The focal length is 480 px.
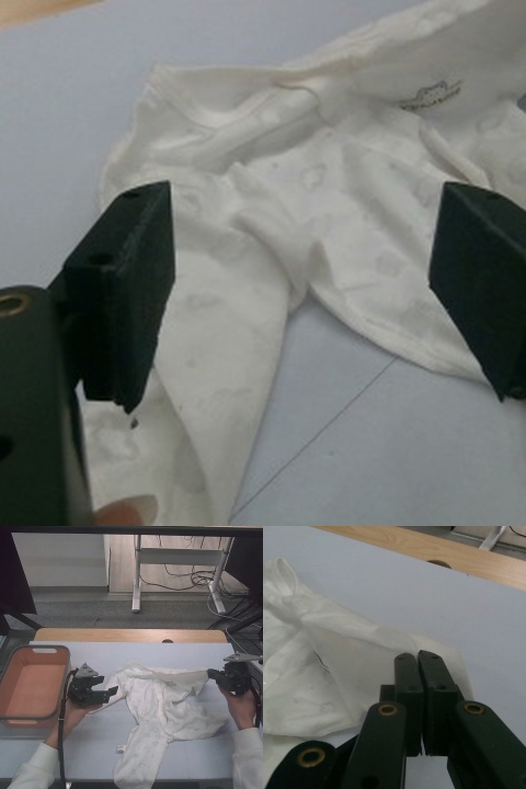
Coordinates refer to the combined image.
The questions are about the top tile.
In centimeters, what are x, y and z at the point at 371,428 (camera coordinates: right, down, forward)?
(4.3, 6.5, 18.5)

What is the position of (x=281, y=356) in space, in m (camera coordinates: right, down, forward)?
(0.008, 0.039, 0.198)

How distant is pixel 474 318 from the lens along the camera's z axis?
96 mm

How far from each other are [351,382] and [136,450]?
8.7 cm

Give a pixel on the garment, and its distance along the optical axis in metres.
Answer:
(336,207), 0.241 metres

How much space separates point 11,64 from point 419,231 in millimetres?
248

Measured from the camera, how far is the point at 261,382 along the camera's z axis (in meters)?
0.189

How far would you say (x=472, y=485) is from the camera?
0.177 metres

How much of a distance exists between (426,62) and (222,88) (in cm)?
12.1

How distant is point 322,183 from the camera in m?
0.249

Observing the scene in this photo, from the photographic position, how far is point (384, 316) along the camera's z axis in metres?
0.210

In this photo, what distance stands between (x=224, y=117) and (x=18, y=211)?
4.75 inches

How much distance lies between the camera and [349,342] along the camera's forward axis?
20.4 cm

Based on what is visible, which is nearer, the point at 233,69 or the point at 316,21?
the point at 233,69

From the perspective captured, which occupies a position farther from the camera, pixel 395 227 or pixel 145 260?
pixel 395 227

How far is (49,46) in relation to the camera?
29.0 centimetres

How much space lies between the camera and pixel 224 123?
269 mm

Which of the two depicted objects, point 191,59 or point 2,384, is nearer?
point 2,384
